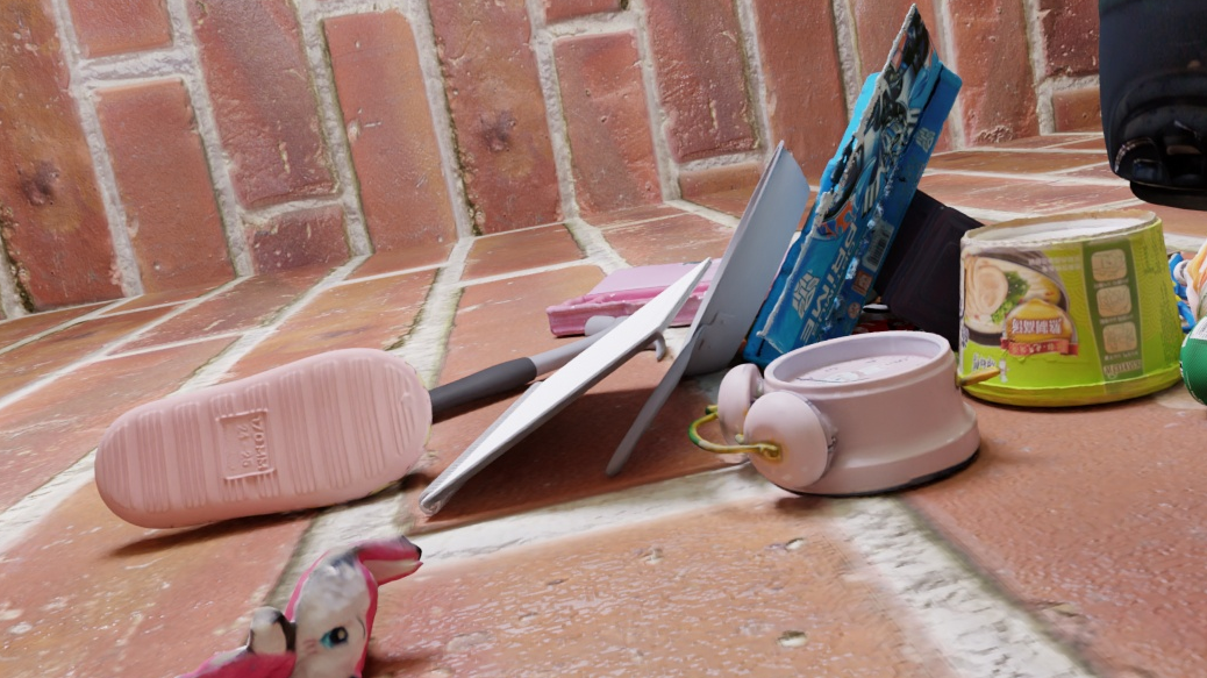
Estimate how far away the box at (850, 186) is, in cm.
74.2
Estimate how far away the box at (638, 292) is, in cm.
111.0
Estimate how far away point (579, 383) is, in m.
0.693
